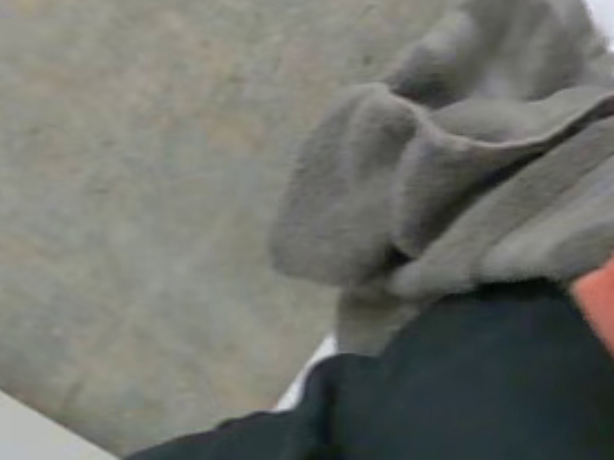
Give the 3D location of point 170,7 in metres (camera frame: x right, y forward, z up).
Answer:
(-0.097, 0.618, 0.159)

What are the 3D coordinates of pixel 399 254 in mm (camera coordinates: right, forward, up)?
(49, 464, -12)

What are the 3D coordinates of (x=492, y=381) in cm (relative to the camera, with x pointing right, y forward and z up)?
(6.9, 32.3, -5.5)

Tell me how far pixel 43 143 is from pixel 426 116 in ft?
1.16

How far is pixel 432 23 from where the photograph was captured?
2.085 feet

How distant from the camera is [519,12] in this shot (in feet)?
1.74

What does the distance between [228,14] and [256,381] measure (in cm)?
28.3

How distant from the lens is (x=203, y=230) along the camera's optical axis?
66.2 centimetres

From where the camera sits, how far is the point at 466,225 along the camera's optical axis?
1.294 feet

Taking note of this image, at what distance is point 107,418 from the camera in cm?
69.3

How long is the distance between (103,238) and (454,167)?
35.5cm

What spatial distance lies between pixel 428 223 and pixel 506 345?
0.09 metres

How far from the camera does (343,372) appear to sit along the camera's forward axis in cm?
48.5

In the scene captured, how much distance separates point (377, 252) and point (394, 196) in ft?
0.17

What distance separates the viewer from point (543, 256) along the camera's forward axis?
346mm

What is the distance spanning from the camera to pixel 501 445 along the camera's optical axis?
0.28 metres

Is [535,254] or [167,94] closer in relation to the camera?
[535,254]

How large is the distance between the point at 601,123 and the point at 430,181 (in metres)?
0.08

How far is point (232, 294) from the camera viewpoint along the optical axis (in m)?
0.68
